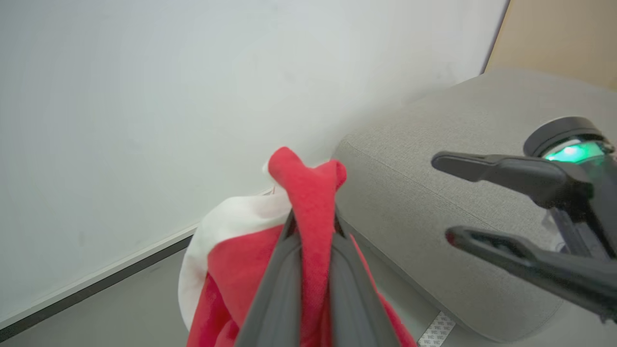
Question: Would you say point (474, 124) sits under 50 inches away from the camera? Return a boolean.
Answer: True

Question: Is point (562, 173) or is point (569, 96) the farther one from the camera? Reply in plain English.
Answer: It would be point (569, 96).

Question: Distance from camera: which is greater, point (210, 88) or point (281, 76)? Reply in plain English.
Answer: Point (281, 76).

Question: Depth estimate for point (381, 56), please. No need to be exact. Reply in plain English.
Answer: Approximately 34 inches.

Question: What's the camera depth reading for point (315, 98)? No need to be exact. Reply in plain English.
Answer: I'd say 31 inches.

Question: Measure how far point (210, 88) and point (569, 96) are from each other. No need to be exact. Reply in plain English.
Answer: Straight line: 41 inches.

